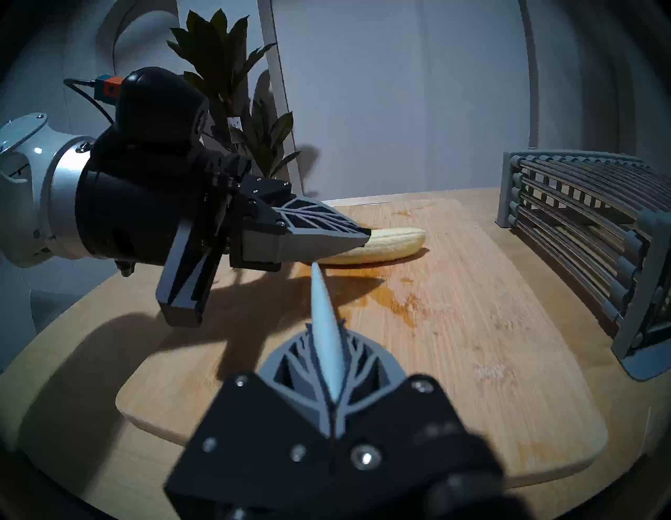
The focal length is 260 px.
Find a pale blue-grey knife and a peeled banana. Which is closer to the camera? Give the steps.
Pale blue-grey knife: at (320, 312), depth ~ 11.7 cm
Peeled banana: at (392, 243), depth ~ 21.3 cm
Depths: 11.7 < 21.3
Closer to the camera: pale blue-grey knife
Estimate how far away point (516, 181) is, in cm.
25.4
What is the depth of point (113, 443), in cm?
11.5
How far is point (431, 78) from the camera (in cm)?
110.9
